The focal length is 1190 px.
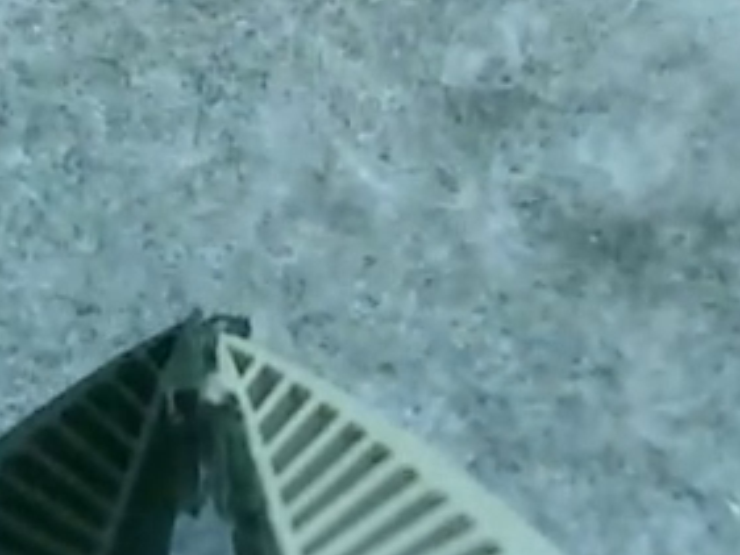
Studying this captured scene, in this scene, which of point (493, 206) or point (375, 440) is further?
point (493, 206)

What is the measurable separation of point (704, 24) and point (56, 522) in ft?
0.307

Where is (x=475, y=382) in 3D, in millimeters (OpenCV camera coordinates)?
(12, 12, 141)

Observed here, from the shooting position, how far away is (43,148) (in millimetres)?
139

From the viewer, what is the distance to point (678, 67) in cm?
14.3

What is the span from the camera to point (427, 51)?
14.1 cm

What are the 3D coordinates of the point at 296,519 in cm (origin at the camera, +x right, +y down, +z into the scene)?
(-0.6, 2.0, 10.2)

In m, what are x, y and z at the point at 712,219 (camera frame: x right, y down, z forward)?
(0.040, -0.007, 0.143)

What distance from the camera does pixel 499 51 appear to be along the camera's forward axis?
0.465 ft

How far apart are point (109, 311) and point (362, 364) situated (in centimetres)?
3.0

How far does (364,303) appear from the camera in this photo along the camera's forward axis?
0.140 m

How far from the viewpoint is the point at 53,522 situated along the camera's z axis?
0.329 ft

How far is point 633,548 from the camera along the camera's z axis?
5.55 inches

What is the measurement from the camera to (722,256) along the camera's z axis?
143mm

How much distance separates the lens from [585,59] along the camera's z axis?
14.2 centimetres

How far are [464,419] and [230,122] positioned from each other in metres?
0.044

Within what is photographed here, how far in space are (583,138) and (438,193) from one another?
0.060 feet

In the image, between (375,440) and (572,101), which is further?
(572,101)

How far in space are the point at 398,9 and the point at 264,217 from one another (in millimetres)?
30
